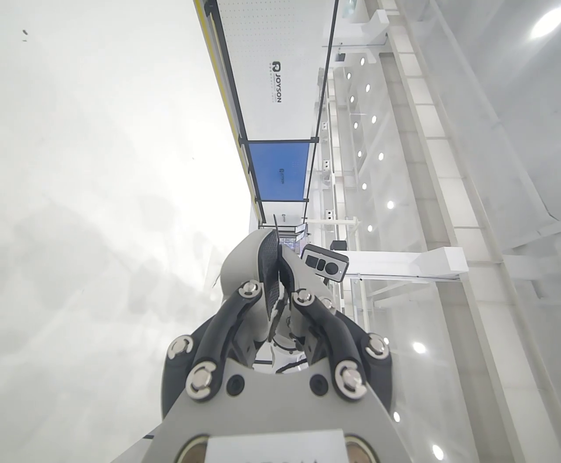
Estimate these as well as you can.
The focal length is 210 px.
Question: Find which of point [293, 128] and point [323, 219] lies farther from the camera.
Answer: It's point [323, 219].

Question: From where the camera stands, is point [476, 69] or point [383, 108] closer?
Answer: Point [476, 69] is closer.

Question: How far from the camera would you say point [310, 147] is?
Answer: About 9.0 ft.

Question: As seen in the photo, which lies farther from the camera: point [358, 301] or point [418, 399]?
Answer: Point [358, 301] sits farther back.

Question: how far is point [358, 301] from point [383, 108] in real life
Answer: Best guess: 19.1 ft.

